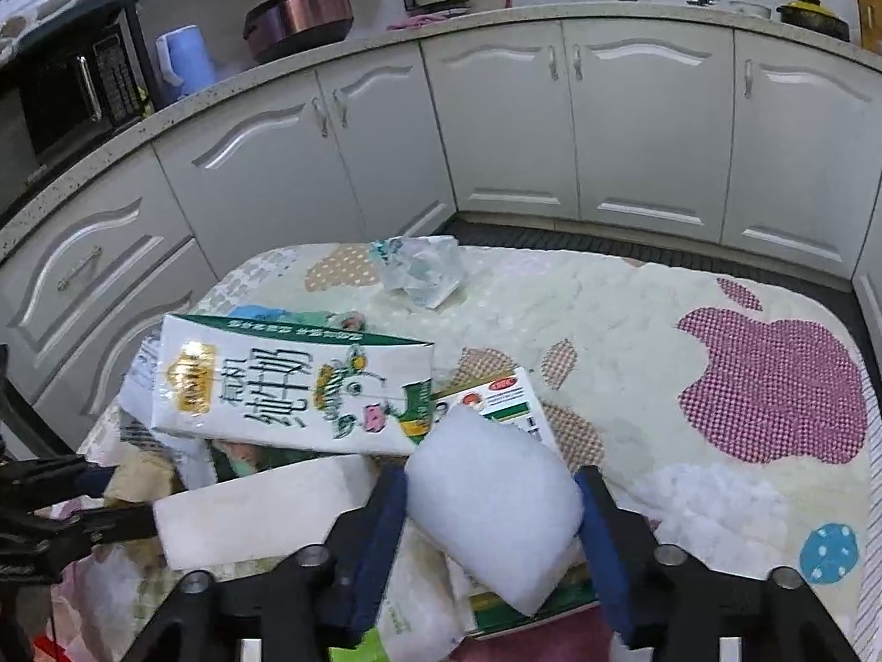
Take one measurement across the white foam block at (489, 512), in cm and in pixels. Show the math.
Actual size: about 4.3 cm
Edge pixels: (453, 559), (542, 444)
Size in pixels = sqrt((542 - 453)^2 + (559 - 444)^2) = 145 px
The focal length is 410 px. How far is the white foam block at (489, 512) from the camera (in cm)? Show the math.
Distance from the camera = focal length * actual size / size in pixels = 410 * 4.3 / 145 = 12.2 cm
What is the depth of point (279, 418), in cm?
14.5
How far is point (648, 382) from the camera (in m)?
0.203
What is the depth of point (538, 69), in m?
0.928
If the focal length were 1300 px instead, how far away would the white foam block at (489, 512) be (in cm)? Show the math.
Distance from the camera = focal length * actual size / size in pixels = 1300 * 4.3 / 145 = 38.6 cm
